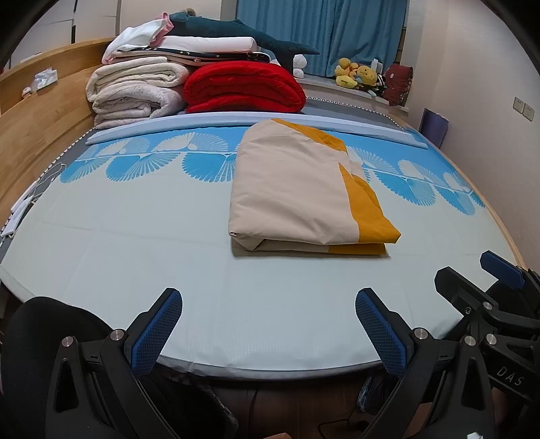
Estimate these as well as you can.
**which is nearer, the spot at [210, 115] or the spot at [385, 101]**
The spot at [210, 115], it seems.

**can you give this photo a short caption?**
folded beige and orange fabric on a bed

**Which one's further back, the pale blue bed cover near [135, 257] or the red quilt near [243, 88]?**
The red quilt sits farther back.

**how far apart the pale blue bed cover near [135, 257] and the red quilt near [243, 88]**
Close to 813 millimetres.

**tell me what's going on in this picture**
black gripper fingers with blue pads are in front of a bed with a folded beige and orange cloth on it, and there are piled blankets, soft toys and a blue curtain at the back.

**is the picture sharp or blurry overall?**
mostly sharp and clear

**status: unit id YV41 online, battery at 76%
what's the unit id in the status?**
the unit id is YV41.

